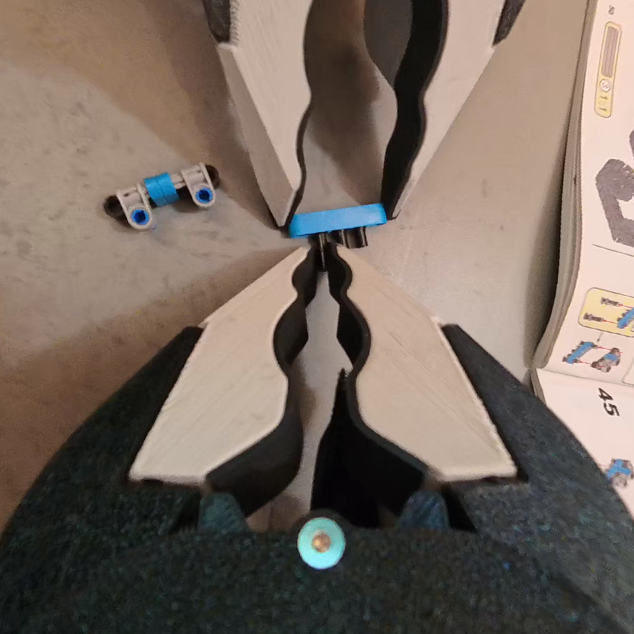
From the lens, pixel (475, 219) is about 6.7 in away.
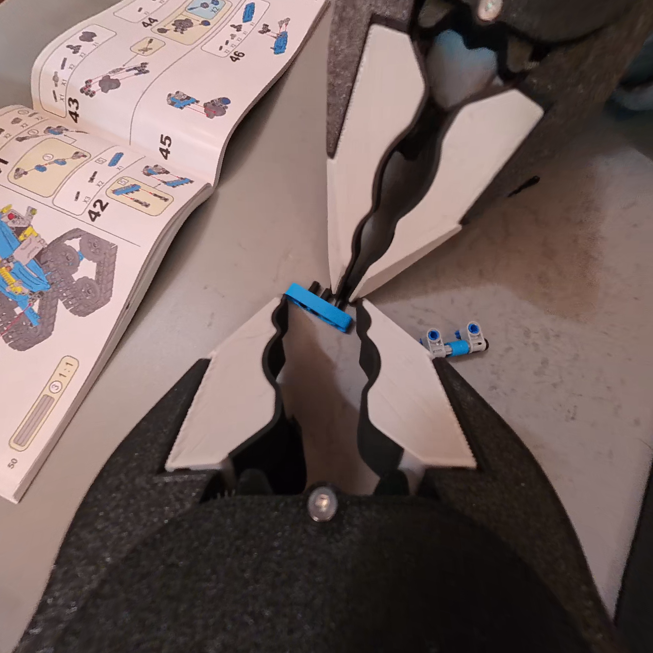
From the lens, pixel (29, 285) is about 5.6 in away.
